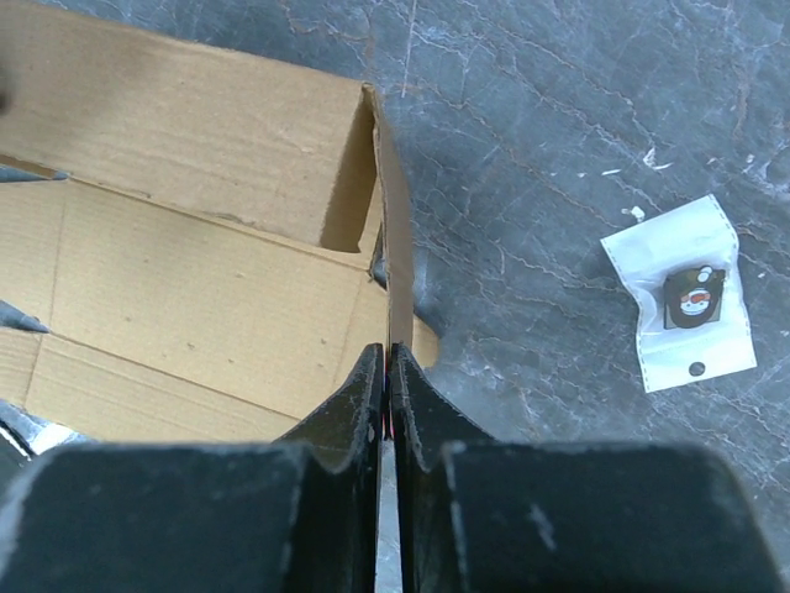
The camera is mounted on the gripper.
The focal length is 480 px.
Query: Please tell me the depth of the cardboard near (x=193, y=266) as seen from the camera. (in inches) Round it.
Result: 10 in
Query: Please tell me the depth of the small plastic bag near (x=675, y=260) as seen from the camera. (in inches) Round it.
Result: 8 in
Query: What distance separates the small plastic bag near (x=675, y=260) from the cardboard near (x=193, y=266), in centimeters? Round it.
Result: 23 cm
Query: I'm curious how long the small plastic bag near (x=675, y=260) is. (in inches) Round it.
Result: 3 in
